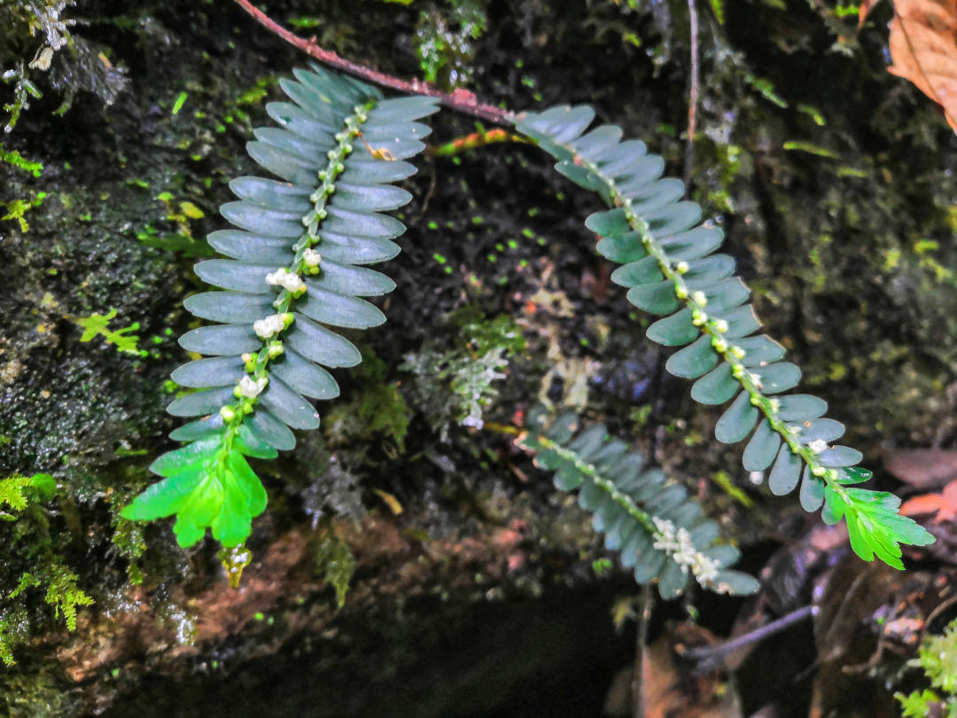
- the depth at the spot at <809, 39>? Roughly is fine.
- 207 mm.
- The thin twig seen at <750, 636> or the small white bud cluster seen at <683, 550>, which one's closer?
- The small white bud cluster.
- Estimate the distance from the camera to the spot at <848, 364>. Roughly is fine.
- 224 mm.
